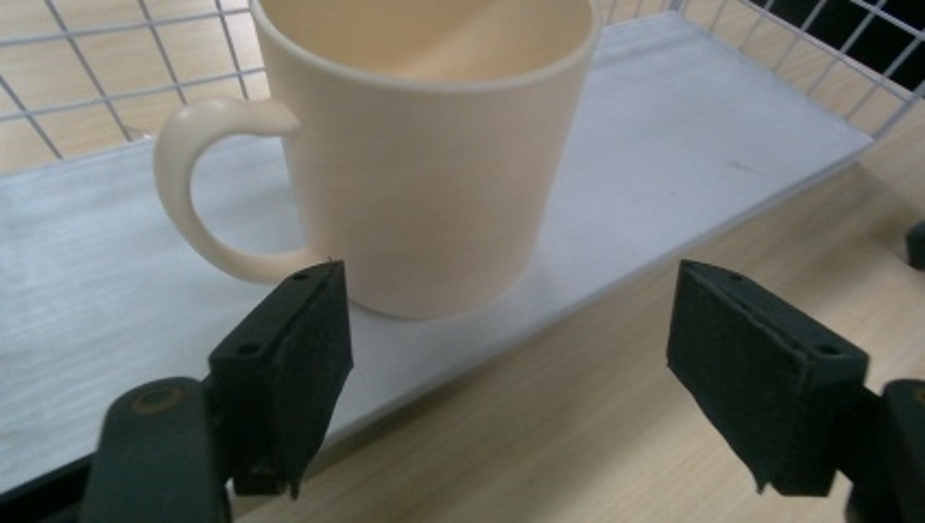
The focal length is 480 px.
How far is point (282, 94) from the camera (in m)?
0.104
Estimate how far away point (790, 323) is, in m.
0.075
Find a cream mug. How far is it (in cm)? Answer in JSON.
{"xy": [426, 88], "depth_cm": 9.0}
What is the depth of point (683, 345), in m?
0.099
